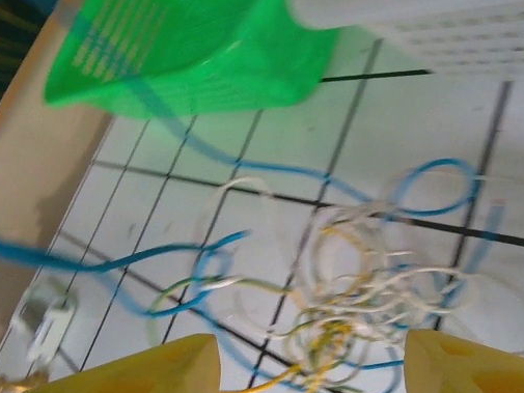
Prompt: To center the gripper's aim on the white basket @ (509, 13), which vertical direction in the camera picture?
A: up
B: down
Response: A

